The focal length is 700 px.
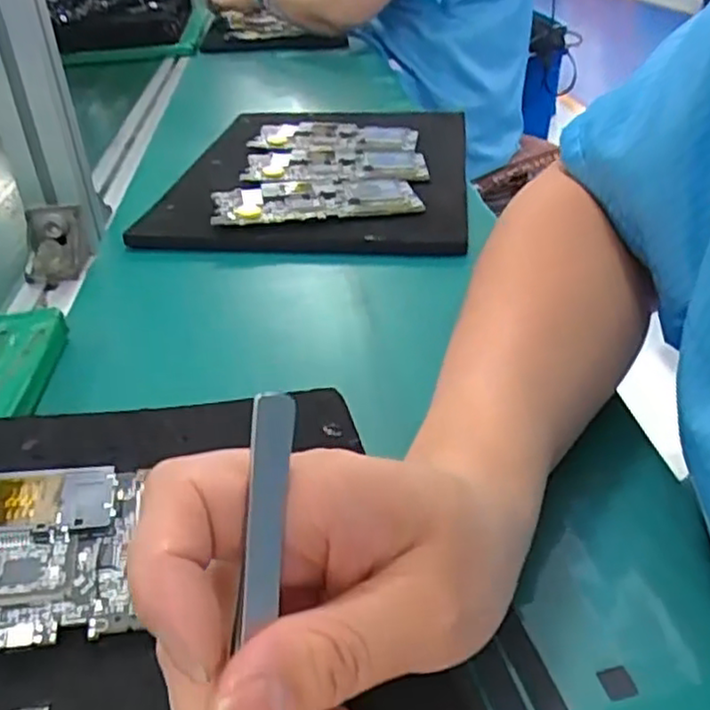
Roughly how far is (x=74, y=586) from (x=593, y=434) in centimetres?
21.6

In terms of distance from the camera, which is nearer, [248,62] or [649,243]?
[649,243]

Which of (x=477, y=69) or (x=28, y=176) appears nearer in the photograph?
(x=28, y=176)

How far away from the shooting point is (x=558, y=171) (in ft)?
1.175

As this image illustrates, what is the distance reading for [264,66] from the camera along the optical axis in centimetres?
113.7

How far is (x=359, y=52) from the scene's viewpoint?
3.750ft

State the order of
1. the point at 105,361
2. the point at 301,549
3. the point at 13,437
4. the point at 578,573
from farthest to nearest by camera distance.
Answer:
the point at 105,361
the point at 13,437
the point at 578,573
the point at 301,549

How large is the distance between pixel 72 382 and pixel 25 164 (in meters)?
0.154

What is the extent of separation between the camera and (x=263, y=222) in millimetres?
507

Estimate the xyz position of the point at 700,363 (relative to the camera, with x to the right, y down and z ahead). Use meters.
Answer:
(0.127, 0.003, 0.256)

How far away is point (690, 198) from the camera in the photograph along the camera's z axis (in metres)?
0.276

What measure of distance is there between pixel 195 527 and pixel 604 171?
0.255 metres

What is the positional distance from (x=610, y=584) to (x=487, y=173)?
3.580 ft

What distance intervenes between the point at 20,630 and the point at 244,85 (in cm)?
99.9

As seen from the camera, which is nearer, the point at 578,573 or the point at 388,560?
the point at 388,560

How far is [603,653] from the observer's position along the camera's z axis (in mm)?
235

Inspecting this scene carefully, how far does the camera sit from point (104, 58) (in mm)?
1215

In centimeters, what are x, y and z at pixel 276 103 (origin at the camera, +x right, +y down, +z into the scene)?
(-11.9, -38.0, 105.9)

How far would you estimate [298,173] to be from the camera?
59.4cm

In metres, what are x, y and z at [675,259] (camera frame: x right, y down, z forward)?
(0.134, -0.040, 0.293)

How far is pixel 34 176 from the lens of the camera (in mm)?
483

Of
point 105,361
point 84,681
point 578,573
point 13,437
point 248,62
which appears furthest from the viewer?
point 248,62

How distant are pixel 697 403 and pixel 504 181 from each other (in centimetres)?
107.1
